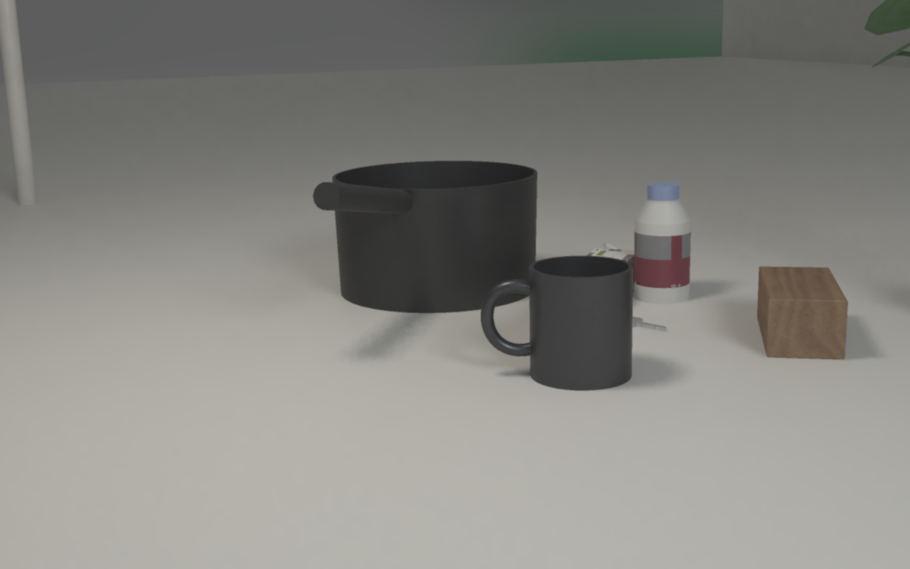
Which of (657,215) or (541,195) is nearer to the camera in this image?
(657,215)

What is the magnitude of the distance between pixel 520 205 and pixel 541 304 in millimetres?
254

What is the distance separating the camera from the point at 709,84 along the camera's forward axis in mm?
3946

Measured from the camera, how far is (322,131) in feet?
8.920

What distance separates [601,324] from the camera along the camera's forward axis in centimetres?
82.5

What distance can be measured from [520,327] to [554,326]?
17.4 cm

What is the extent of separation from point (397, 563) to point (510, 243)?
0.530 m

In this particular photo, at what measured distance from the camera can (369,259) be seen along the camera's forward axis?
1.068 metres

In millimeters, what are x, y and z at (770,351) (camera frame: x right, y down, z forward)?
(246, 52, 900)

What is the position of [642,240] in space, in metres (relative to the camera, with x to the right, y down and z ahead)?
(0.173, -0.040, 1.069)

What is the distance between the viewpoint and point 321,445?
742mm

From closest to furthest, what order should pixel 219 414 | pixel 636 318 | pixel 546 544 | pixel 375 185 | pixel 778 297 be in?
1. pixel 546 544
2. pixel 219 414
3. pixel 778 297
4. pixel 636 318
5. pixel 375 185

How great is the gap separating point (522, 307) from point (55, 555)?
55.7 centimetres

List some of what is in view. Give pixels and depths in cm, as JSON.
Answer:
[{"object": "bottle", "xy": [662, 247], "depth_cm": 106.0}, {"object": "pot", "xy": [431, 232], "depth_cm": 104.0}]

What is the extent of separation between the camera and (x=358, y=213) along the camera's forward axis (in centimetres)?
106.4

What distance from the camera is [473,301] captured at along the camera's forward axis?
1.063 metres

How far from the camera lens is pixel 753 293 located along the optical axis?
3.617 feet
